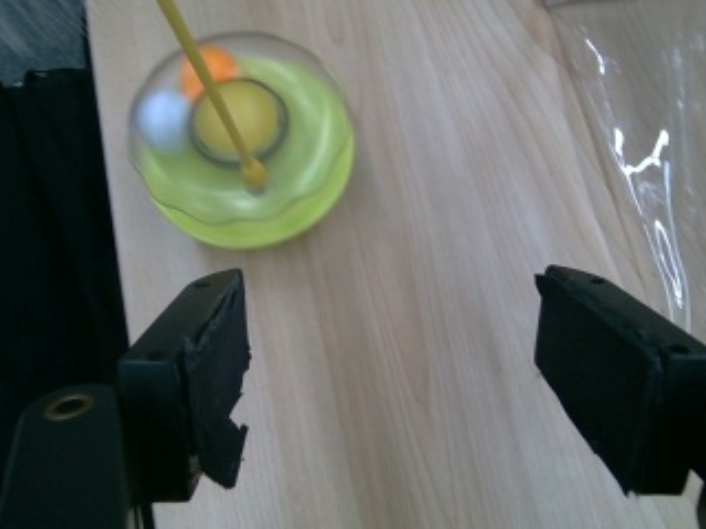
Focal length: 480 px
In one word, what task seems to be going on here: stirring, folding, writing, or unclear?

Unclear

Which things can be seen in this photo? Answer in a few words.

Black gripper jaws, a green round dish with coloured items and a yellow stick, clear plastic, a wooden surface

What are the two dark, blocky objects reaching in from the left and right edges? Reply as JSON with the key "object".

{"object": "gripper jaws"}

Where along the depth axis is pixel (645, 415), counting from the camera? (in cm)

6.9 cm

